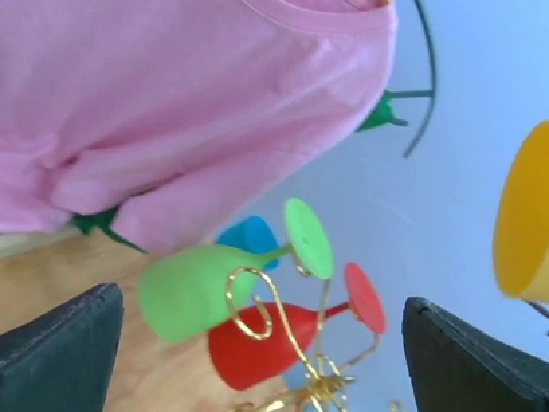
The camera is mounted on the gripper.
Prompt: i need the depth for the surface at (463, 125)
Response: That's 82.2 cm.

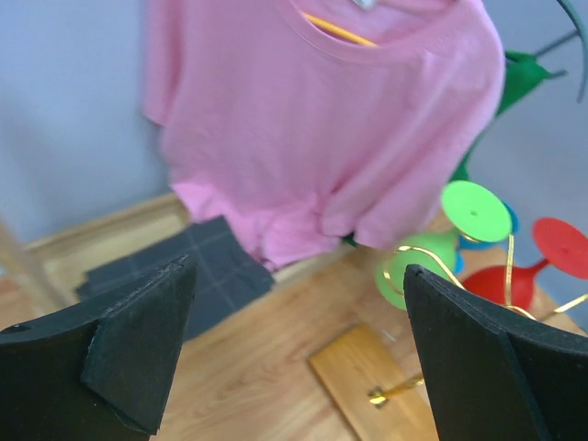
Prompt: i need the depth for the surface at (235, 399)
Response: That's 52.1 cm.

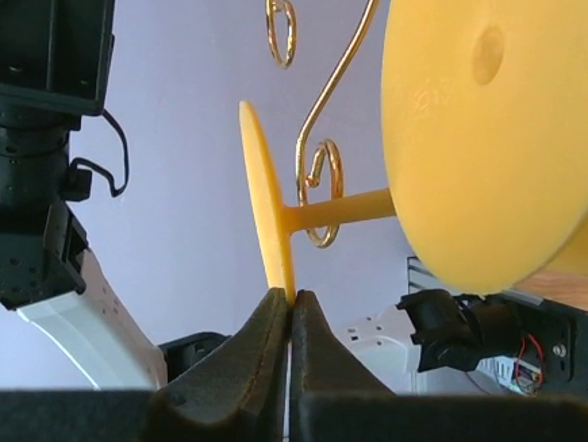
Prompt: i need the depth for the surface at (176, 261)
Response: That's 83.0 cm.

